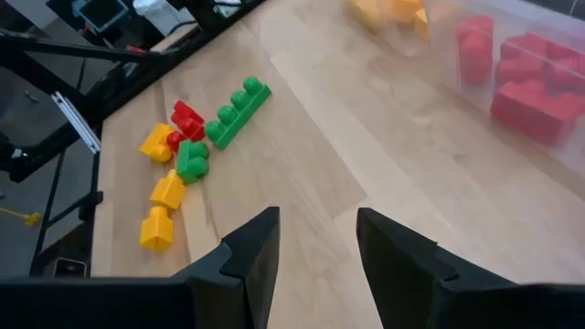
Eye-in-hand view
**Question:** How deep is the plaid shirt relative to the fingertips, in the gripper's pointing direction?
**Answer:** no plaid shirt in view

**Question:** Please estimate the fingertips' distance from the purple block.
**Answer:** not in this picture

